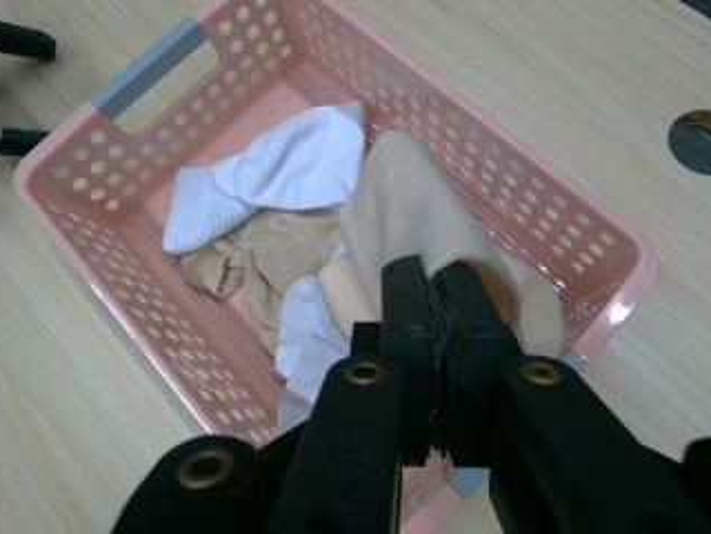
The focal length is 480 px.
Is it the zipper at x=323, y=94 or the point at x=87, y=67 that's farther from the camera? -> I don't see any zipper in this image.
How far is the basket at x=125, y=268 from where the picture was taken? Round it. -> That's 30 centimetres.
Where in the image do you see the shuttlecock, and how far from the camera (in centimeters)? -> I don't see the shuttlecock anywhere in the frame.
